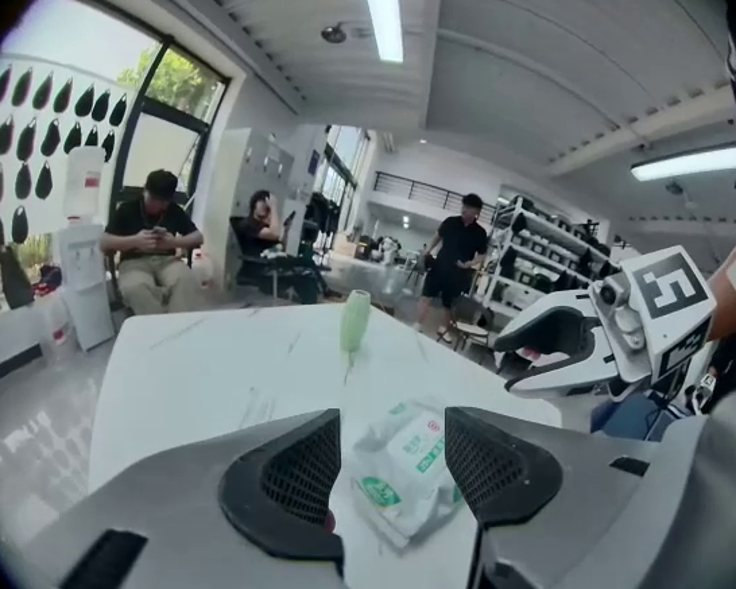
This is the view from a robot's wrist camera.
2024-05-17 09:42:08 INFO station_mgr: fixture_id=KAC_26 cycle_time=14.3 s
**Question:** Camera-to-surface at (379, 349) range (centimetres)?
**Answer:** About 46.3 cm

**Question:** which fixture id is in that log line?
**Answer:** KAC_26

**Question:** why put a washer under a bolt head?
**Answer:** It spreads the clamping load over a wider area and protects the surface.

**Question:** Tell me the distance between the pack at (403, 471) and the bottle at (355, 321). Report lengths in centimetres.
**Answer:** About 27.8 cm

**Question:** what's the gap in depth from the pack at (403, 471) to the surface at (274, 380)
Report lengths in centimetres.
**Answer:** About 12.6 cm

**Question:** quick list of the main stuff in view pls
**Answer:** white table, green vase-like object, wipes pack, grippers, people, water dispenser, shelves

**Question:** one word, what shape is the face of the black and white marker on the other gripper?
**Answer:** square

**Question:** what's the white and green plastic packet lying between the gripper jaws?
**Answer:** a pack of wipes or tissues

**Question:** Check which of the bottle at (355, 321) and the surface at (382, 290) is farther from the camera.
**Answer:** The surface at (382, 290)

